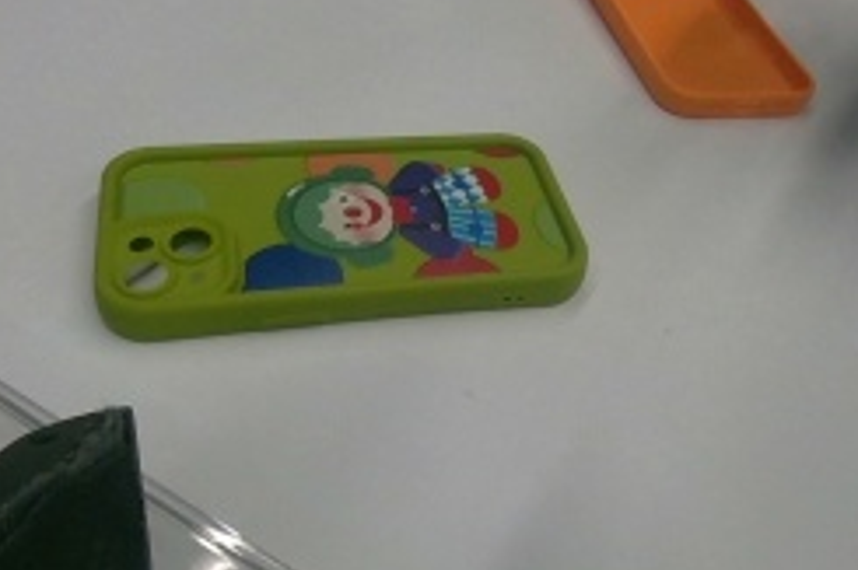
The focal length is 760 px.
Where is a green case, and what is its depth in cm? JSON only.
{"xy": [316, 232], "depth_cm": 23.8}
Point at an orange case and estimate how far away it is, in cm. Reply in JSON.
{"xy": [719, 68], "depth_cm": 35.3}
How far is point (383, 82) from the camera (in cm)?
31.4
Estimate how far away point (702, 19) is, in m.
0.38
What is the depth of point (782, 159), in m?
0.32
